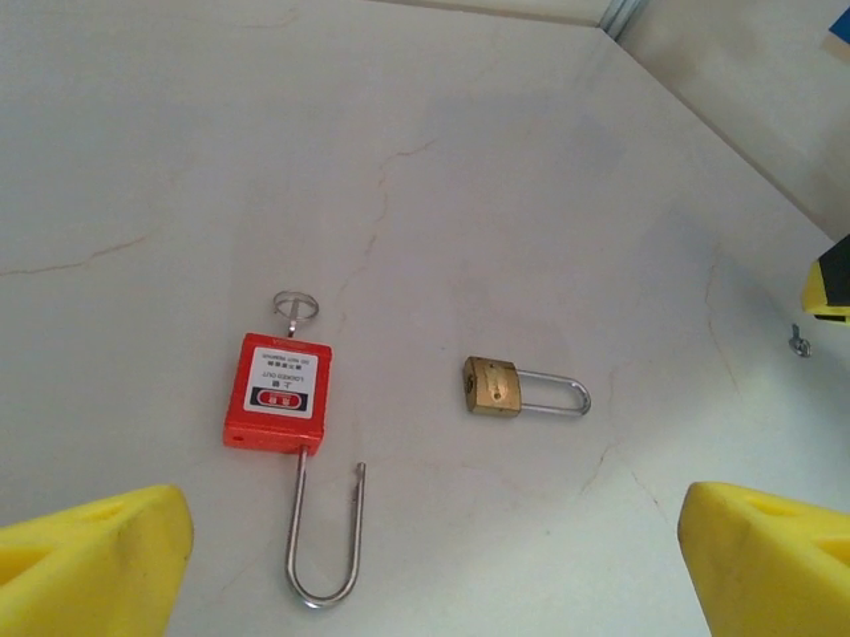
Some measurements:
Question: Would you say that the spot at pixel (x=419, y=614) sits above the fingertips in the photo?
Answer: No.

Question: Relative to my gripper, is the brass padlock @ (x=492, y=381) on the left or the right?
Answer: For the brass padlock @ (x=492, y=381), it's right.

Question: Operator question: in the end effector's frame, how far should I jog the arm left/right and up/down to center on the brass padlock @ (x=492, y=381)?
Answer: Move the gripper 3.1 centimeters right and 7.2 centimeters down.

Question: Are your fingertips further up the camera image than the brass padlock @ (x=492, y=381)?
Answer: No.

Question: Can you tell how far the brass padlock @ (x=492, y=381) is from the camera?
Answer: It's roughly 26.6 centimeters from the lens.

